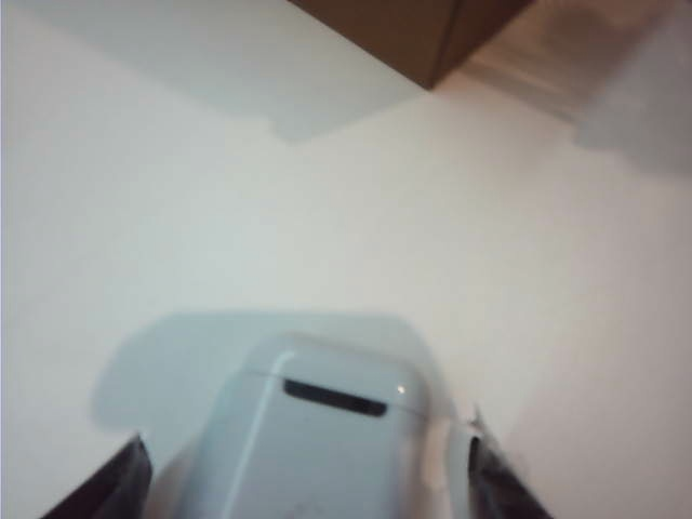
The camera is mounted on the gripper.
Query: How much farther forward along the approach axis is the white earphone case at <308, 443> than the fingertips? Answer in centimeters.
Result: 0.7
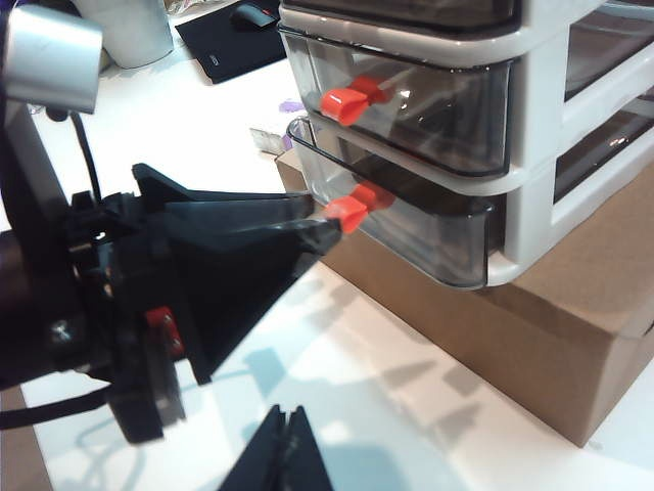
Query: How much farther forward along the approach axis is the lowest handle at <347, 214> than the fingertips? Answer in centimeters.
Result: 12.9
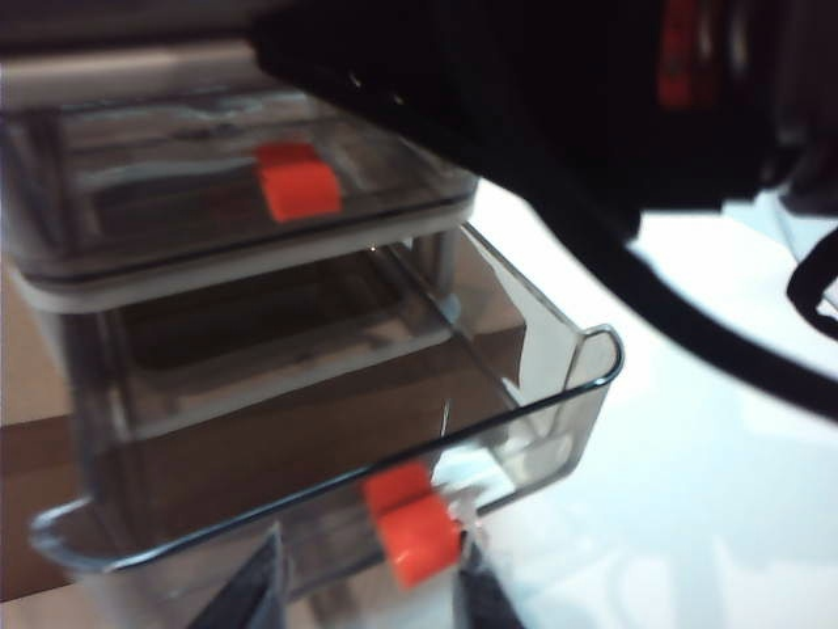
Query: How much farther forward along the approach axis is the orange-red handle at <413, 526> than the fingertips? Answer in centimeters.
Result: 2.9
